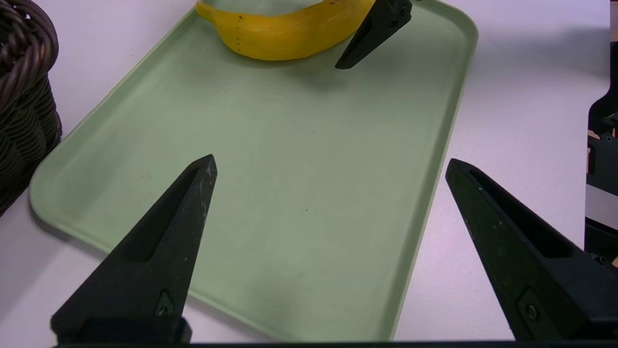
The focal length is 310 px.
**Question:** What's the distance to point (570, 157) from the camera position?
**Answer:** 300 millimeters

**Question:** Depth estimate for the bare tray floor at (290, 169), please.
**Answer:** 255 millimeters

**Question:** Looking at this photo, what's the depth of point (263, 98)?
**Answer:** 280 millimeters

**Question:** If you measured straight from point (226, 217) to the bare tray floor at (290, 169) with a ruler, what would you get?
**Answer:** 63 millimeters

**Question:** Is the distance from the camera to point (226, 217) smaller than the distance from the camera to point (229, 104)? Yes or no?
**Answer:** yes

